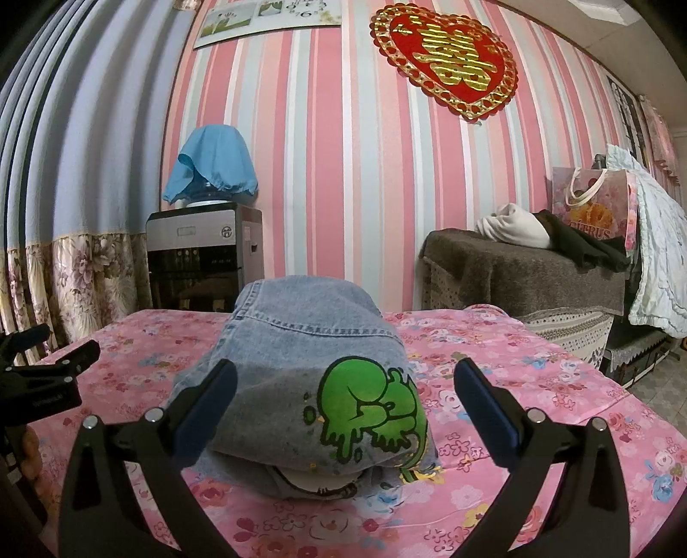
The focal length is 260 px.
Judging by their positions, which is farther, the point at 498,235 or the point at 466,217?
the point at 466,217

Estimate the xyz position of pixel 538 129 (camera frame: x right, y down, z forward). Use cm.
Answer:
(103.7, -81.3, 94.2)

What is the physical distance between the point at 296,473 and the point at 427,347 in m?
0.327

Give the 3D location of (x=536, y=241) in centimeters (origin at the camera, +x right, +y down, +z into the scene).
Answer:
(65.8, -13.7, 71.8)

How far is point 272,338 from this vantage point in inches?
8.48

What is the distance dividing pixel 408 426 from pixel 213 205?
0.762m

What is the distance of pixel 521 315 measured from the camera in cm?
58.2

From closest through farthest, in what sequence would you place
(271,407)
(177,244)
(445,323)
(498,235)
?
(271,407)
(445,323)
(177,244)
(498,235)

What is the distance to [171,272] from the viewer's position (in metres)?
0.722

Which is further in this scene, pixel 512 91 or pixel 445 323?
pixel 512 91

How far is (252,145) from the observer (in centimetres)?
95.5

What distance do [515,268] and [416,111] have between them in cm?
79.6

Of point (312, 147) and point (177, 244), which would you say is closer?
point (177, 244)

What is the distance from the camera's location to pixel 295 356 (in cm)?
20.2

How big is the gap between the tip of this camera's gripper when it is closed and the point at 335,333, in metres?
0.108

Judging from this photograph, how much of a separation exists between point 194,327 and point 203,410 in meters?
0.531

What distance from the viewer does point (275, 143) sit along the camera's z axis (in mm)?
957

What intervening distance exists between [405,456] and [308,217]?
0.973 meters

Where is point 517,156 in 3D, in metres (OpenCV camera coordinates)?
(0.848, -0.614, 0.976)

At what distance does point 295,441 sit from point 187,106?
1403mm

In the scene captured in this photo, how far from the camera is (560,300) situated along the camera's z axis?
1.932 ft

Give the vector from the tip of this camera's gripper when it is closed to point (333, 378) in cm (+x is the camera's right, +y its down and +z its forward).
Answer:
(-0.8, 3.5, 5.7)

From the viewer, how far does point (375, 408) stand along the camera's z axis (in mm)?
168

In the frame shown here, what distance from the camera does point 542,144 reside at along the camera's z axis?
3.145ft

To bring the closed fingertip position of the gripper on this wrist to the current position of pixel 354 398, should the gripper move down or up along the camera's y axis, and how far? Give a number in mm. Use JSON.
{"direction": "down", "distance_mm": 46}

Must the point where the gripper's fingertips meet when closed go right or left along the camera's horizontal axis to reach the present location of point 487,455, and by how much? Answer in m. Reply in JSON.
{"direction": "right", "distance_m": 0.126}

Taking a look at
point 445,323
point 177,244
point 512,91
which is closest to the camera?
point 445,323
